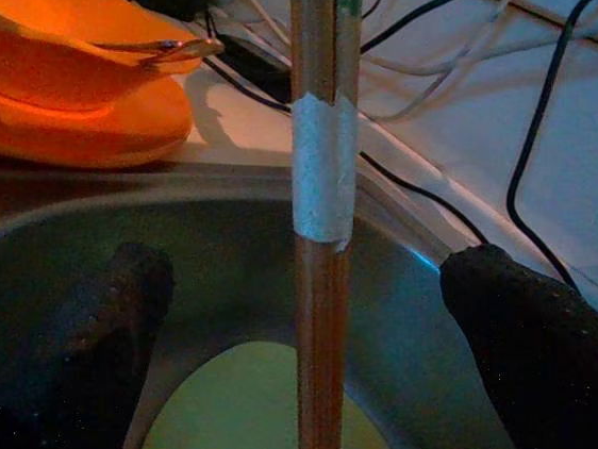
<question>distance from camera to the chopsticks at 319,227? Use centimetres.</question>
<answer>7.9 cm</answer>
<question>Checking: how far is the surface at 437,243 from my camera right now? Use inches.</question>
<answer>14.9 in</answer>
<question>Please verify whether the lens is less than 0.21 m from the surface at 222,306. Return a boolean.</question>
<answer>false</answer>
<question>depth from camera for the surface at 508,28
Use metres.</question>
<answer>0.375 m</answer>
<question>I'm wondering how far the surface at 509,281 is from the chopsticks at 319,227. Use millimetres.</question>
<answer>37 mm</answer>
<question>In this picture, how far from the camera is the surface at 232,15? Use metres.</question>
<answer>0.624 m</answer>
